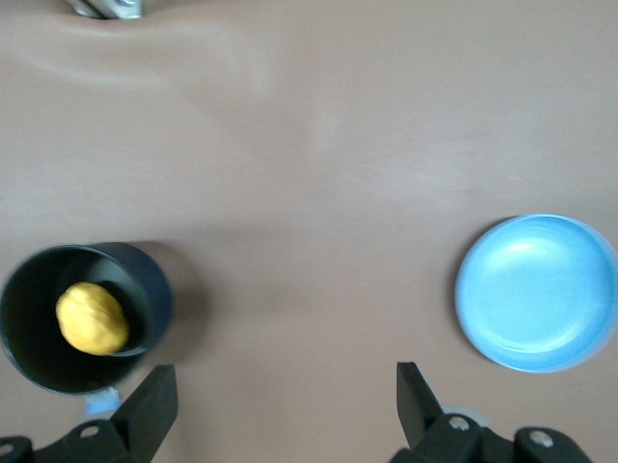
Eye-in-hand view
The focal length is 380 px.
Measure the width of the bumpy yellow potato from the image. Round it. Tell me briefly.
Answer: Side to side, the width of the bumpy yellow potato is about 9cm.
